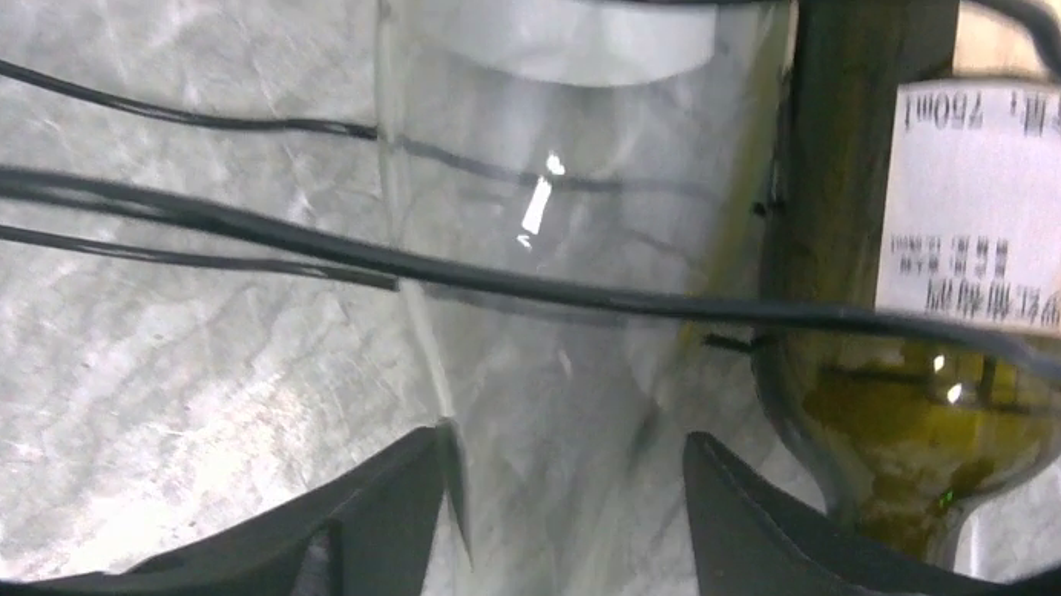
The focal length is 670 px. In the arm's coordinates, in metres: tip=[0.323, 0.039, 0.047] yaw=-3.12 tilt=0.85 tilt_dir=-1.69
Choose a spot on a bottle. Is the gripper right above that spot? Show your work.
Bottle: pixel (945, 219)
Spot straight below the gripper: (543, 423)
Offset right in the image: about 0.068 m
Offset up in the image: about 0.046 m
Image right, in the arm's axes = (cos(yaw), sin(yaw)) = (cos(-3.12), sin(-3.12)) = (-1.000, -0.022)
Image up, in the arm's axes = (-sin(yaw), cos(yaw)) = (0.022, -1.000)
Move = offset right * image right + offset up * image up = 0.068 * (-1.000, -0.022) + 0.046 * (0.022, -1.000) = (-0.067, -0.047) m
Goal = tip + move = (0.323, 0.039) + (-0.067, -0.047) = (0.256, -0.008) m
Length of the move = sqrt((-0.067)^2 + (-0.047)^2) = 0.082 m
Lined up (within 0.02 m)? 0.082 >= 0.02, so no
